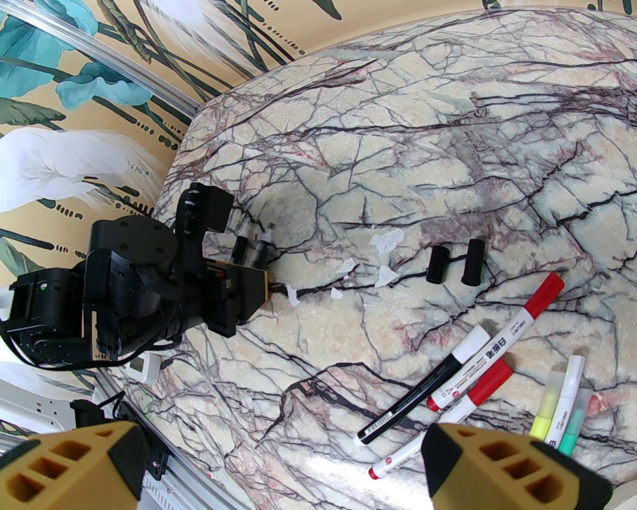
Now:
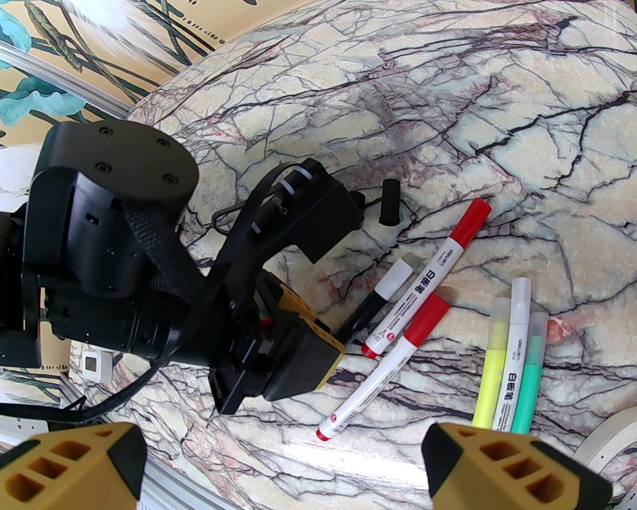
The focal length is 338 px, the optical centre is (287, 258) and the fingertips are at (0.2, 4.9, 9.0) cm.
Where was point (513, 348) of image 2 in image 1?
[558, 419]
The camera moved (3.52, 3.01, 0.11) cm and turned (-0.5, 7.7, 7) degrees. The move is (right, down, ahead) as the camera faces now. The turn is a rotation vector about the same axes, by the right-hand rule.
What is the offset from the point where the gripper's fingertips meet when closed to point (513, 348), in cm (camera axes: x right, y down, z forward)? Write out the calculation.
Match in image 1: (558, 419)
Lens distortion: too large to triangulate
Depth ~ 17.3 cm
Right of the camera ~ 14.7 cm
Down from the camera ~ 5.9 cm
From the fingertips = (right, down, depth) - fingertips = (14.7, 5.9, 17.3) - (0.2, 4.9, 9.0) = (14.5, 1.0, 8.3) cm
Between the fingers? no
